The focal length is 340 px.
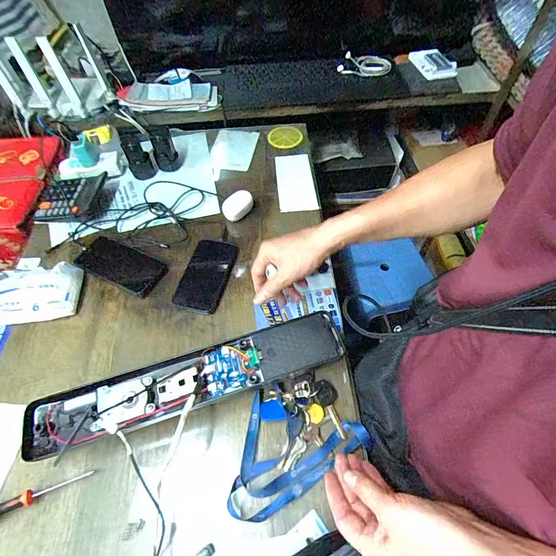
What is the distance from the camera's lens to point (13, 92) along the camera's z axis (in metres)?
0.847

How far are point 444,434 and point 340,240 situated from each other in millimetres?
234

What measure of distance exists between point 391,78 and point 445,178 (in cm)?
60.9

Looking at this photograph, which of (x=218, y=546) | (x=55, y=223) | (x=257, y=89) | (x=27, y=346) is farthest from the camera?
(x=257, y=89)

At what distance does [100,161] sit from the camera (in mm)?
766

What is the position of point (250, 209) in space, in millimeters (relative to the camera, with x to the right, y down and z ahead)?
(-55, -136, 667)

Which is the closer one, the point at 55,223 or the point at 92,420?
the point at 92,420

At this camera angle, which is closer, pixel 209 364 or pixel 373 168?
pixel 209 364

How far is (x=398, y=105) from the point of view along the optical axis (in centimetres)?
82.8

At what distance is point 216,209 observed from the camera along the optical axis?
0.704 metres

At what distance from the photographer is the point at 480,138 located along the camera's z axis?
91.6cm

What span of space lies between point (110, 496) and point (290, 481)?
0.234 m

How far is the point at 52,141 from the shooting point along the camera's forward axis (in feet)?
2.841

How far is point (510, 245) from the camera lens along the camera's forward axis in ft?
0.772

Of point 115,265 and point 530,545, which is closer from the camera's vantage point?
point 530,545

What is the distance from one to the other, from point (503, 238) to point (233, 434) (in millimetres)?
406

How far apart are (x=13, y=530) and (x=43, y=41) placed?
3.046 ft

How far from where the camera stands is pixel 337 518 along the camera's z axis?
0.335 m

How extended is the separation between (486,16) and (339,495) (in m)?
1.264

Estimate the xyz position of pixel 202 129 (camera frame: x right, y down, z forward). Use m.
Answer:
(-0.194, -0.383, 0.864)

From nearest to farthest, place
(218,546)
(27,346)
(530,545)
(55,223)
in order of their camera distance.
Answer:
(530,545)
(218,546)
(27,346)
(55,223)

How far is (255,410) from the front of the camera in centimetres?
47.1

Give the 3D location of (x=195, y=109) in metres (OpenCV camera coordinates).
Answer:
(-0.205, -0.420, 0.835)
